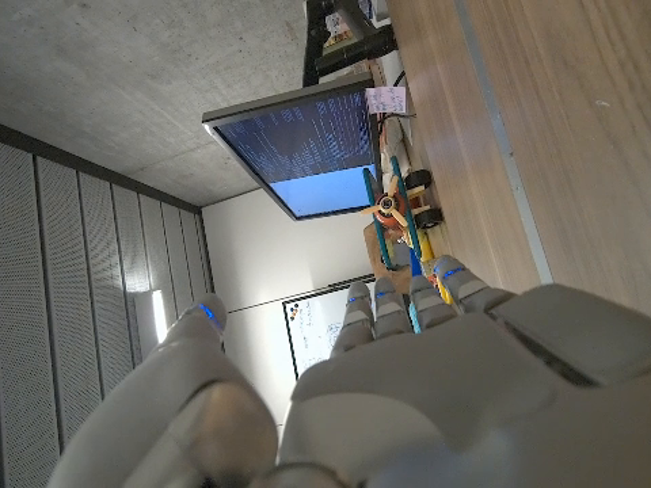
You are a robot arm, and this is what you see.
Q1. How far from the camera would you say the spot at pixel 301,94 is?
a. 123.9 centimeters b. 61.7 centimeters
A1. b

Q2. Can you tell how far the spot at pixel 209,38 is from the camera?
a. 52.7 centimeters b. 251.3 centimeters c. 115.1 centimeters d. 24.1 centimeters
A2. c

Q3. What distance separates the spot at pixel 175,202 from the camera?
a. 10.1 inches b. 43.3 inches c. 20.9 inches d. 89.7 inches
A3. d

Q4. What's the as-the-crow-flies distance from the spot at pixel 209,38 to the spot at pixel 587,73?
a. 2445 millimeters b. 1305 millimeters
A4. b

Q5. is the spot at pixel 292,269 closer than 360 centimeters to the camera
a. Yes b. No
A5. a

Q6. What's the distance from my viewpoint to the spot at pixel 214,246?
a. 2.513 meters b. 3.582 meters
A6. a

